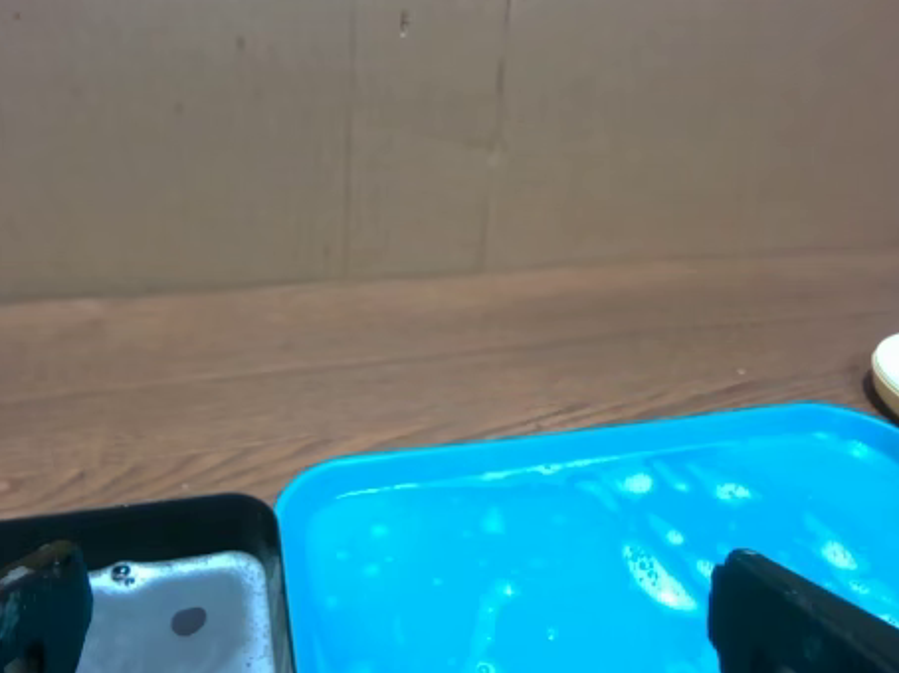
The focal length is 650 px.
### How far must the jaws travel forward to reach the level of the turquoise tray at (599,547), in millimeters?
around 185 millimetres

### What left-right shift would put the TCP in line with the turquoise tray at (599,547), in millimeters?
right 102 millimetres

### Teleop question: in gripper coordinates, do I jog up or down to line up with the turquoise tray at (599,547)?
down

